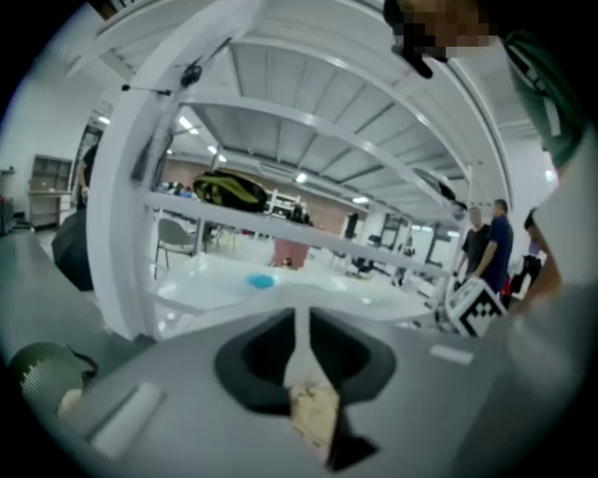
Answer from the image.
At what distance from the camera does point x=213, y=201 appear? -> Roughly 0.512 meters
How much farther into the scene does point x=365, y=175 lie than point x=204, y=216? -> Roughly 0.356 meters
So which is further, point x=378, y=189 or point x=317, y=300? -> Point x=378, y=189
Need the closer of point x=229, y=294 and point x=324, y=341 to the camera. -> Point x=324, y=341
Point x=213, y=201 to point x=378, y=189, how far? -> Roughly 1.022 meters
